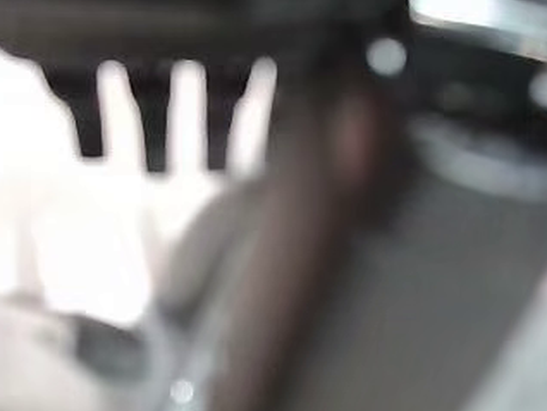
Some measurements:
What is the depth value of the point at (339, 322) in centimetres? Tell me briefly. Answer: Close to 6.2 centimeters.
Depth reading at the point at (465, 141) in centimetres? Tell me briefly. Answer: Somewhere near 5.2 centimeters.
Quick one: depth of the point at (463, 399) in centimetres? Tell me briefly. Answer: Roughly 7.0 centimeters.
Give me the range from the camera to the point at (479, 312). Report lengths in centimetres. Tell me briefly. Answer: Around 6.0 centimeters.
